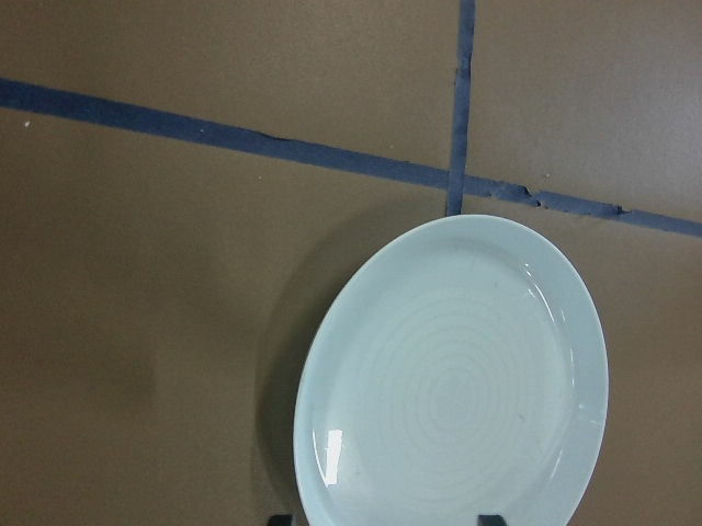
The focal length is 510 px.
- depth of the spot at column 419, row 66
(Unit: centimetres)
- 24.7 centimetres
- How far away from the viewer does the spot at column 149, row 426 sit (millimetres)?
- 195 millimetres
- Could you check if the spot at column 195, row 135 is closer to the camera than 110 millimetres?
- no
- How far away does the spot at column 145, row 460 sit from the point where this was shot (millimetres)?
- 194 millimetres
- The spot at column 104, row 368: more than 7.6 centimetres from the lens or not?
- yes
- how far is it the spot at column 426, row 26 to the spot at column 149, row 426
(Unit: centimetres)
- 21.7 centimetres
